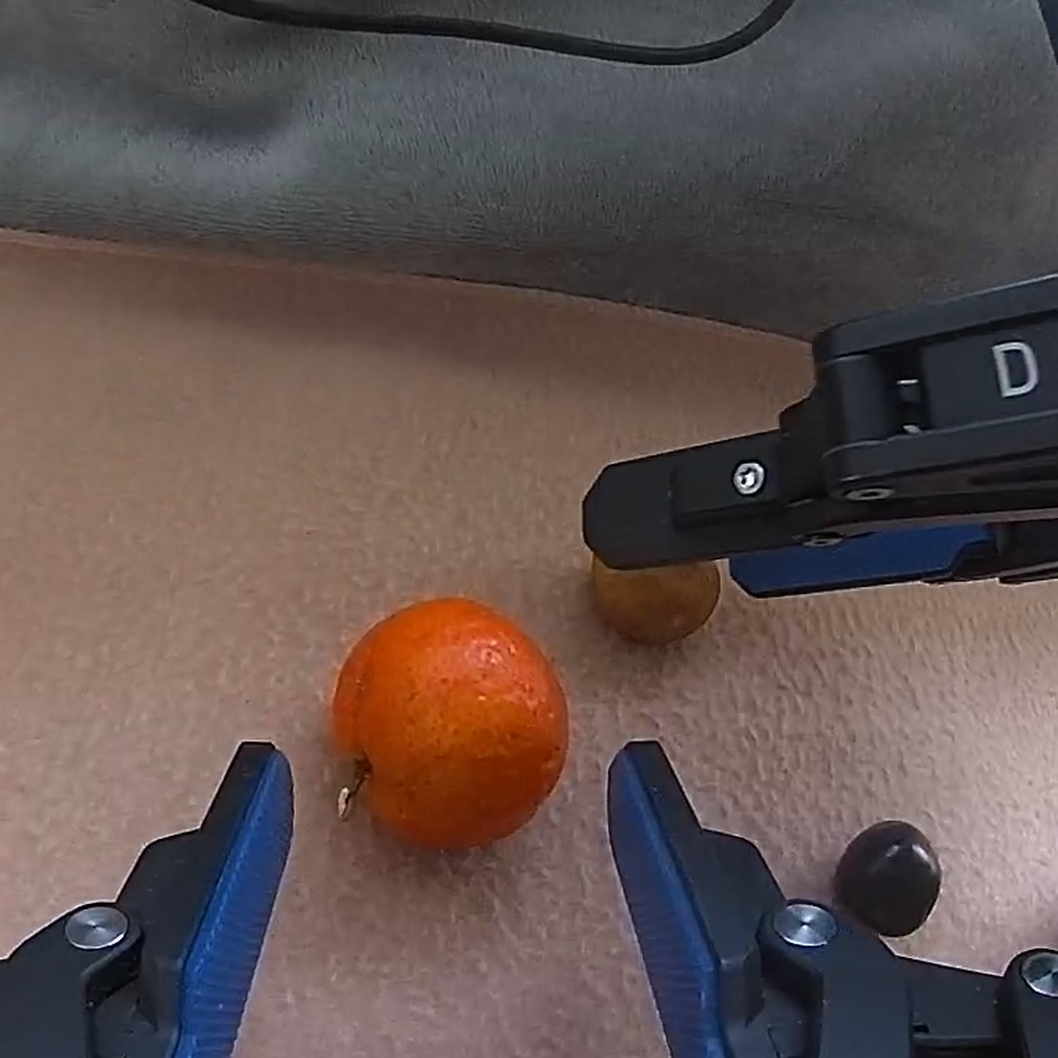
The real width of the orange at (x=446, y=724) is roughly 3.9 centimeters.
The distance from the camera to the orange at (x=446, y=724) comes out to 12.5 centimeters.
